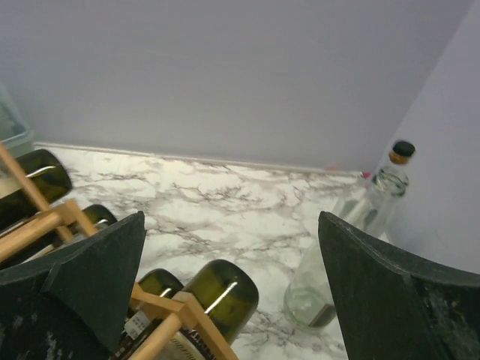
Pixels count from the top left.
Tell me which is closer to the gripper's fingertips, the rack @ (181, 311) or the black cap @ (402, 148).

rack

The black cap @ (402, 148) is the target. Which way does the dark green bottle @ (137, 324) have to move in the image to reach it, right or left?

right

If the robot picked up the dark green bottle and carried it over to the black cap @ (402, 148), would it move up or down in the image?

up

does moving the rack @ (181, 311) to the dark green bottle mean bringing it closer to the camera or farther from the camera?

farther

